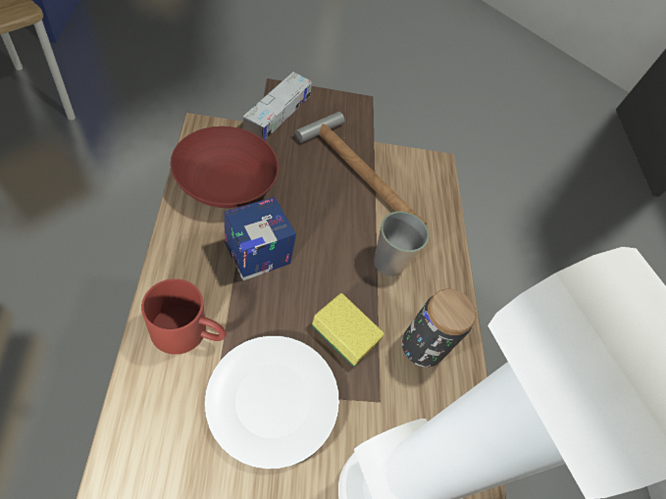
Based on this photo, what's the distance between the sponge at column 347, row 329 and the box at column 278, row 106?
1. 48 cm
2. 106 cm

1

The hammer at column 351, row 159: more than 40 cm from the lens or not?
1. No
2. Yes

2

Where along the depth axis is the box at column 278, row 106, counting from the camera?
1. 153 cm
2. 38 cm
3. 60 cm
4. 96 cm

4

